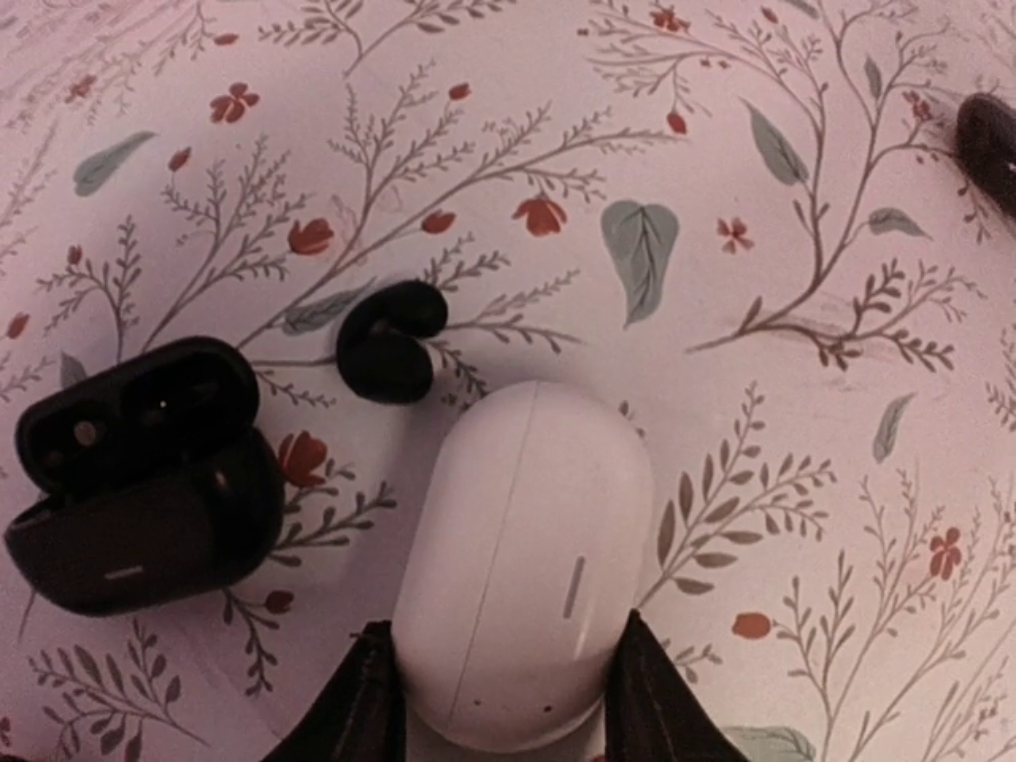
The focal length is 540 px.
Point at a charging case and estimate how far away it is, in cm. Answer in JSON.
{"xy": [150, 459], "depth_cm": 8.9}
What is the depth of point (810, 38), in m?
0.154
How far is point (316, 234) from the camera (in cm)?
12.2
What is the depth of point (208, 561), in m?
0.082
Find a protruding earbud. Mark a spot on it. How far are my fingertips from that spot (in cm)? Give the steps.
Where the fingertips would meet: at (504, 647), depth ~ 9.4 cm
Protruding earbud: at (383, 361), depth ~ 10.4 cm
Ahead = object depth - fingertip depth = 10.4 - 9.4 = 1.0 cm
Right of the fingertips ~ -2.4 cm
Down from the fingertips ~ -5.4 cm
Distance = sqrt(ahead**2 + right**2 + down**2) = sqrt(1.0**2 + (-2.4)**2 + (-5.4)**2) = 6.0 cm
